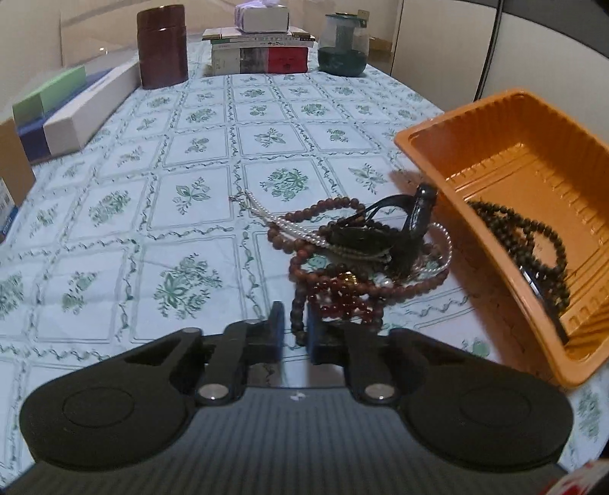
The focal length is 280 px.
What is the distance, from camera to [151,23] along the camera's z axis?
40.4cm

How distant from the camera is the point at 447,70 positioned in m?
1.264

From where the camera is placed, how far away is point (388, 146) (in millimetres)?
341

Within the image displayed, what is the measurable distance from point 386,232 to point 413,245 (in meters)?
0.021

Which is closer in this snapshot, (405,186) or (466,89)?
(405,186)

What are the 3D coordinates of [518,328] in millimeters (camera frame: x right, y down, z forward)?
(172, 68, 163)

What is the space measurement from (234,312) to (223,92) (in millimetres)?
445

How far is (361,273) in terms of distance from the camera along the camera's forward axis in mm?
195

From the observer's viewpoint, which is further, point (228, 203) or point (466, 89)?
point (466, 89)

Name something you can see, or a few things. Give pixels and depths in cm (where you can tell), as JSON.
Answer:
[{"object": "brown bead strand", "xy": [298, 312]}, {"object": "pearl strand", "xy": [289, 228]}, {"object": "tissue box", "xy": [264, 20], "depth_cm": 46.8}, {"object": "green glass jar", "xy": [342, 45]}, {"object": "orange plastic tray", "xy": [506, 152], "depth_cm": 26.9}, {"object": "brown canister", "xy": [161, 45], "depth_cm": 44.8}]

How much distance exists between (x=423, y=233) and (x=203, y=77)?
0.582m

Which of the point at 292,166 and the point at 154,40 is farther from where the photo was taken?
the point at 154,40

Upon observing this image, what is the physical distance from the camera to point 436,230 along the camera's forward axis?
21.0 cm

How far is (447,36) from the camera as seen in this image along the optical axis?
1155mm

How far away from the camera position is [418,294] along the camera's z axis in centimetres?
18.6

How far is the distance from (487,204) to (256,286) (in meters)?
0.224

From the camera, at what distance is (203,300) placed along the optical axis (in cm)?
17.1

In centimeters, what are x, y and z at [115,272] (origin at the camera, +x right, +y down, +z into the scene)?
(-13.5, 2.4, 17.9)
